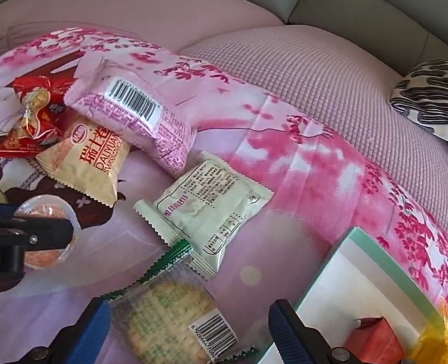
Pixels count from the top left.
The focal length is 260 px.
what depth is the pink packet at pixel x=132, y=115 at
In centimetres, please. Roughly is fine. 15 cm.
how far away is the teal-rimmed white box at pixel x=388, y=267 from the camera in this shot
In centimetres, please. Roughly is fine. 15 cm.
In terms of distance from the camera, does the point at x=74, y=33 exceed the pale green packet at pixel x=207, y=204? Yes.
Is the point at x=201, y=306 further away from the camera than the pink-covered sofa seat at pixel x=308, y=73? No.
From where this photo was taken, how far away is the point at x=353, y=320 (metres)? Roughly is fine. 0.15 m.
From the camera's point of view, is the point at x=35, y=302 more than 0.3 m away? No.
